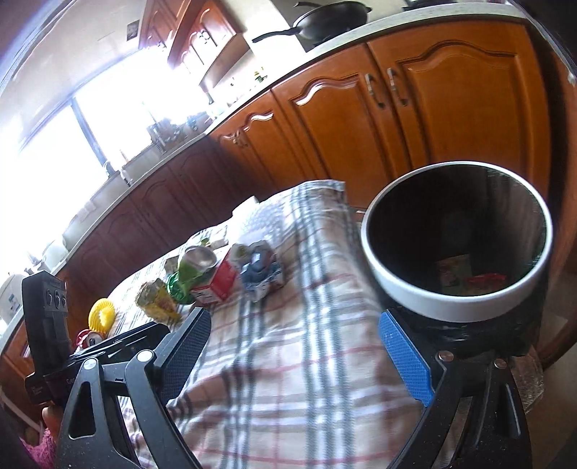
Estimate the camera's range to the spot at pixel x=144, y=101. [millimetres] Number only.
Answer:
1511
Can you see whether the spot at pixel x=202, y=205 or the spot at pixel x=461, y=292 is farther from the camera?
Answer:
spot at pixel x=202, y=205
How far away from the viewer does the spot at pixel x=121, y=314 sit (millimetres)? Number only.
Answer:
413
